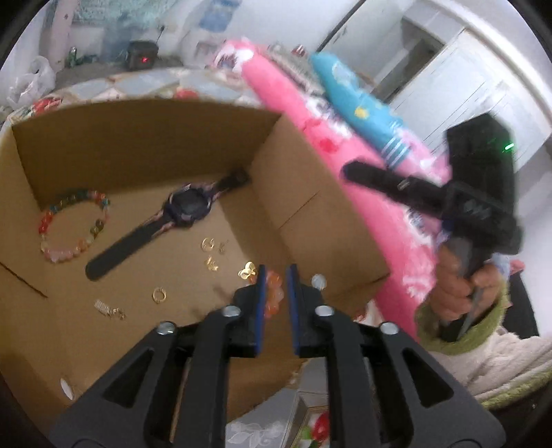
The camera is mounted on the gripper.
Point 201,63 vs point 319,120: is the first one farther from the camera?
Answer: Yes.
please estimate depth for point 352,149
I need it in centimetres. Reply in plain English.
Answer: The scene depth at point 352,149 is 51.3 cm.
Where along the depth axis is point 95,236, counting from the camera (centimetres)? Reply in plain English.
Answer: The distance from the camera to point 95,236 comes out to 14.9 cm.
